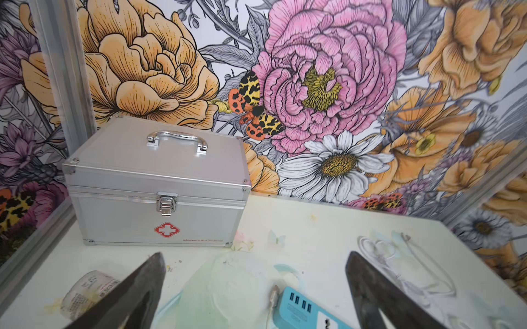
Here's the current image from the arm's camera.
Would the silver first-aid case at x=156, y=185 mostly fit inside a crop of the image's right half?
=> no
Viewing the camera frame through a mirror by mistake, on which side of the gripper would the blue power strip seem to be, right or left?
=> left
